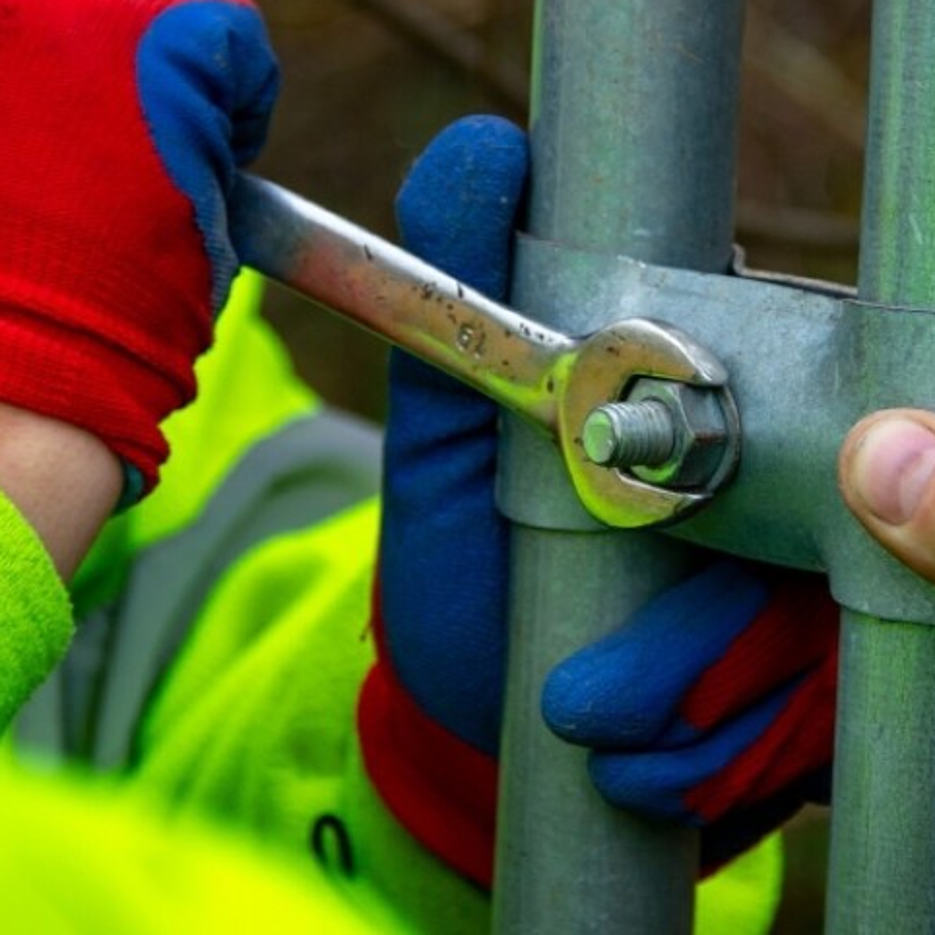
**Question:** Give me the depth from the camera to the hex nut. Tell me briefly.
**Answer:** It's about 59 cm away.

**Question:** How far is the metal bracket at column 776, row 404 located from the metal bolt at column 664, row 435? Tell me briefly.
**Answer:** About 2 cm.

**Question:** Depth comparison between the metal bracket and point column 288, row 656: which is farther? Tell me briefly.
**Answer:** I'd go with point column 288, row 656.

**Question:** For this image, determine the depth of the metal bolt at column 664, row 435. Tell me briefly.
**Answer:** About 59 cm.

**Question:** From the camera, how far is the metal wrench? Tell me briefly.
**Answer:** Depth: 62 cm.

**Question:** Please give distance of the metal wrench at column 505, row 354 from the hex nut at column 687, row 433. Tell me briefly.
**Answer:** Roughly 5 cm in a straight line.

